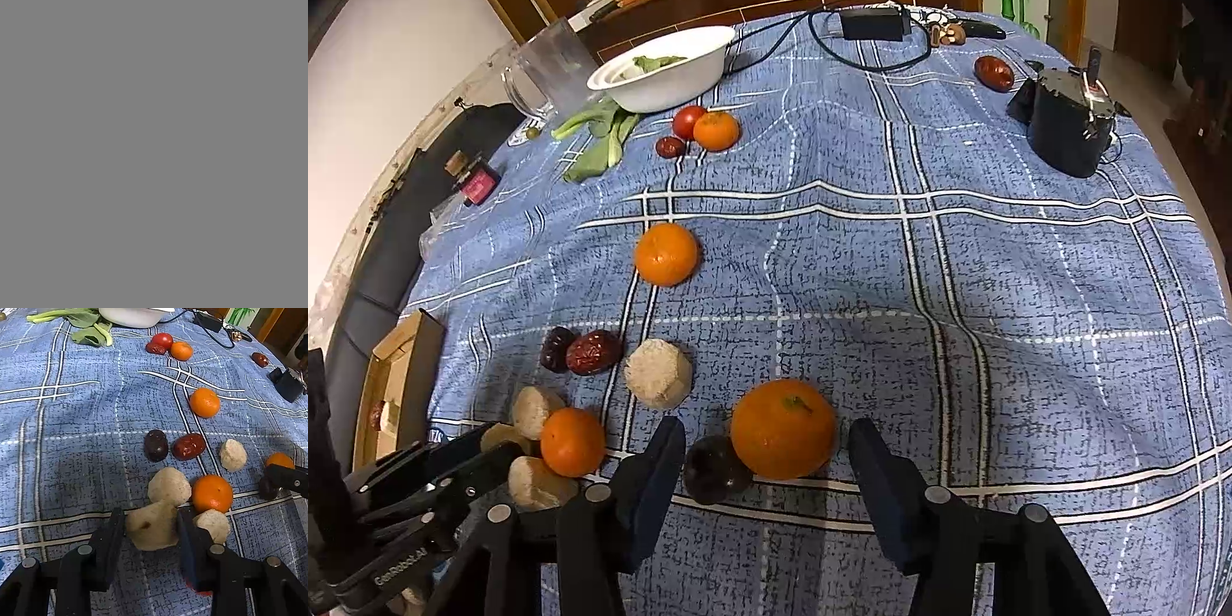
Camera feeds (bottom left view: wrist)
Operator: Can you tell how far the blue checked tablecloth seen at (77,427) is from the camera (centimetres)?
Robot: ~16 cm.
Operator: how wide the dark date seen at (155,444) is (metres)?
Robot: ~0.02 m.
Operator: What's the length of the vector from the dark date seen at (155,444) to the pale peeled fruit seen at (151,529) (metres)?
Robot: ~0.07 m.
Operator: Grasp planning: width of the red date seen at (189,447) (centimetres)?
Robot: ~2 cm.
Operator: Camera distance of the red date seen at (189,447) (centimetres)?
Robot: ~16 cm.
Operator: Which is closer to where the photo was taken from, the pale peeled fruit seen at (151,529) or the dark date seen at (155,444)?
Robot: The pale peeled fruit.
